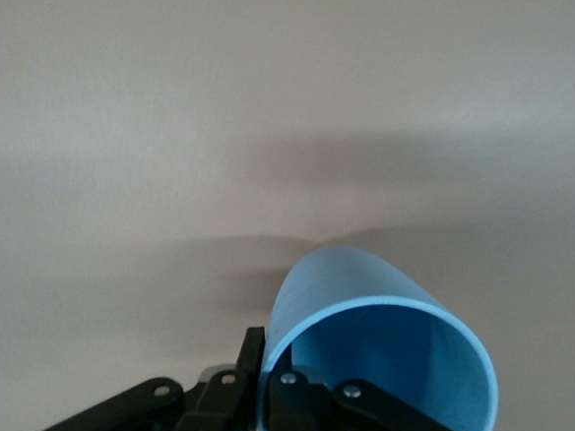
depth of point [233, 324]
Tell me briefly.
Depth: 245 mm.
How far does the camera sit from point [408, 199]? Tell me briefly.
Close to 237 mm.
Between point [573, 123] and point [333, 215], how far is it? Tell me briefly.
Somewhere around 160 mm.
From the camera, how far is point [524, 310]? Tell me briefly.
Roughly 253 mm from the viewpoint.
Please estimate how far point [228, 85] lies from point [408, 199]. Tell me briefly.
Approximately 128 mm.
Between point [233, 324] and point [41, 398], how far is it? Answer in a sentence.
I'd say 136 mm.
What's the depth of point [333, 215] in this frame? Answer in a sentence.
I'd say 237 mm.
